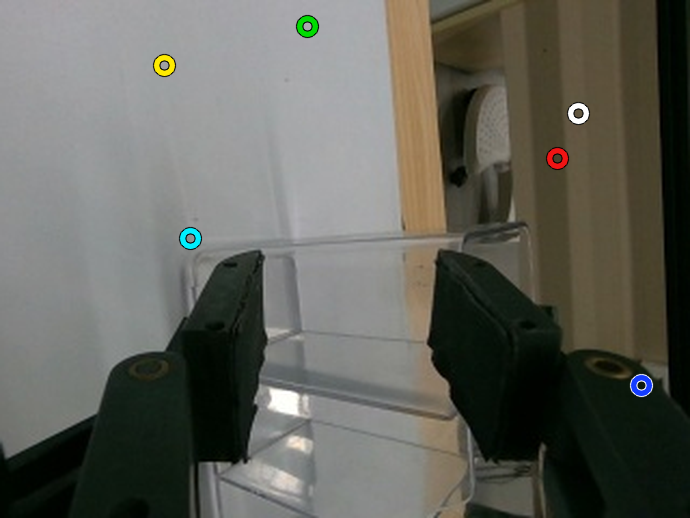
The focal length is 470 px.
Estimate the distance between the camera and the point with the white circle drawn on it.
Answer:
46.6 in.
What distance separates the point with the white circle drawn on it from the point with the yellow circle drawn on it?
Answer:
48.6 in.
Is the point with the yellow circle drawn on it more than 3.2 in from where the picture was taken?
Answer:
Yep.
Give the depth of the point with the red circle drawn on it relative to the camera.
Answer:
48.8 in.
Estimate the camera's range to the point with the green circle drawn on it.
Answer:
8.8 in.
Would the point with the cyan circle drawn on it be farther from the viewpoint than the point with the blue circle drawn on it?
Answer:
Yep.
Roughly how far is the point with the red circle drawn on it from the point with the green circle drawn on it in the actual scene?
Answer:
46.0 in.
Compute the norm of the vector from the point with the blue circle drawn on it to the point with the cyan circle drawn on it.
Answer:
5.7 in.
